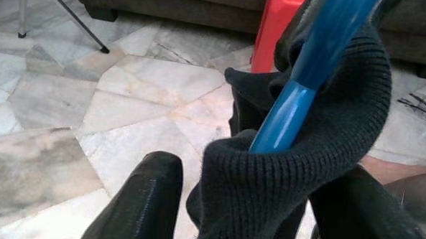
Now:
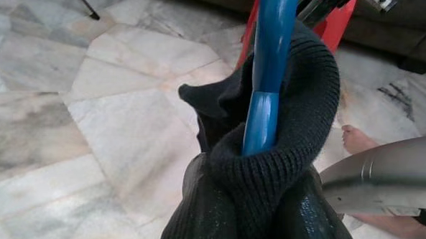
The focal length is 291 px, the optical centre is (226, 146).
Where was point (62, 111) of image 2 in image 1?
[74, 146]
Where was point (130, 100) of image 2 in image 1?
[140, 131]
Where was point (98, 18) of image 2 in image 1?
[108, 51]
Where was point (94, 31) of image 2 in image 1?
[104, 65]
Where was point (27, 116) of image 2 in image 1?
[40, 154]
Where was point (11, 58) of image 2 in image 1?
[25, 97]
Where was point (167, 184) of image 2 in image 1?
[180, 217]
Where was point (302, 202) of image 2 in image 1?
on the gripper
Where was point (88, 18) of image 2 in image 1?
[98, 52]
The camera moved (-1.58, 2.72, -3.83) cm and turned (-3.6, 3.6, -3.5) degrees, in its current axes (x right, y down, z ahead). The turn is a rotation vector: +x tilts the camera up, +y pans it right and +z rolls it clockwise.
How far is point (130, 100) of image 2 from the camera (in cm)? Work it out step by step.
Same point in image 1: (140, 131)
Lens distortion: small
With the camera's turn undone = (140, 131) rotated by (3.6, -3.6, 3.5) degrees = (121, 106)
Shift in x = 121 - 130 = -9 px, too small to triangulate
Depth ~ 105.0 cm
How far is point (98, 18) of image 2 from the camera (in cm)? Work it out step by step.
Same point in image 1: (108, 51)
Lens distortion: small
With the camera's turn undone = (108, 51) rotated by (3.6, -3.6, 3.5) degrees = (90, 19)
Shift in x = 90 - 98 = -8 px, too small to triangulate
Depth ~ 125.8 cm
